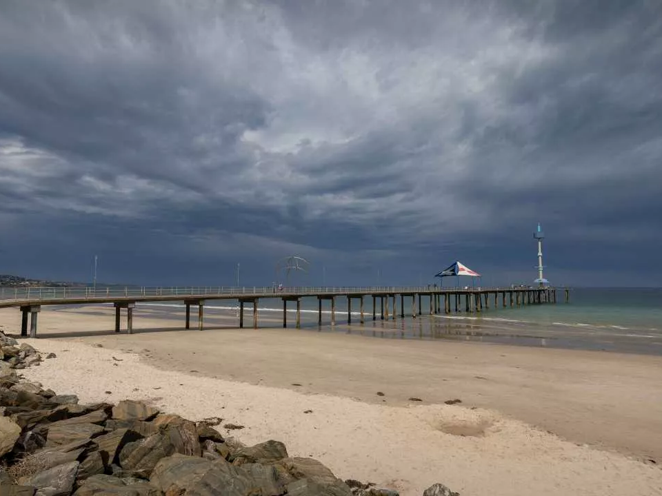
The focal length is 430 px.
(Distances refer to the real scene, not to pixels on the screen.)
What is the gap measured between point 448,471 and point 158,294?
108 ft

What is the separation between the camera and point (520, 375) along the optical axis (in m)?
20.4

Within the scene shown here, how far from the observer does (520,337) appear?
38434mm

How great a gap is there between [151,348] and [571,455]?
21222 millimetres

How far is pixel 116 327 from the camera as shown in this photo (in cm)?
3268

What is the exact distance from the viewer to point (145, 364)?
1947 centimetres

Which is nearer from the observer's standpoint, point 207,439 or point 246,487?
point 246,487

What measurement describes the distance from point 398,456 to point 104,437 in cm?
625

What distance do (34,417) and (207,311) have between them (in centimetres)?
5834

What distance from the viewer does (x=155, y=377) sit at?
1649 cm

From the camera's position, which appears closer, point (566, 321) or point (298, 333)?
point (298, 333)

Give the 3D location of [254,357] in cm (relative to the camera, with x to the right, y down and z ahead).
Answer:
(-418, 596, 2299)

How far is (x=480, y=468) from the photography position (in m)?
9.53

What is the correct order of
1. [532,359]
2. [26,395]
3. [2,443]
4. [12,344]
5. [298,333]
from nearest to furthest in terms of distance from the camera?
1. [2,443]
2. [26,395]
3. [12,344]
4. [532,359]
5. [298,333]

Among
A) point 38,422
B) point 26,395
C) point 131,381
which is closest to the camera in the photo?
point 38,422

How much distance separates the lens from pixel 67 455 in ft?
20.7

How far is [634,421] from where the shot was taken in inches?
543

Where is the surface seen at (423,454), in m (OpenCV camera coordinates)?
(2.12, 4.79, 10.11)

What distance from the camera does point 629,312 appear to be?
7548cm

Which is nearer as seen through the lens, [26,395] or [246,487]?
[246,487]

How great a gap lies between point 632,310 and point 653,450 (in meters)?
84.8

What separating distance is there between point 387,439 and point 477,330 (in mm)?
35779

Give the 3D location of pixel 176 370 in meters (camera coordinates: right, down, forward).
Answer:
(-6.77, 5.39, 18.39)
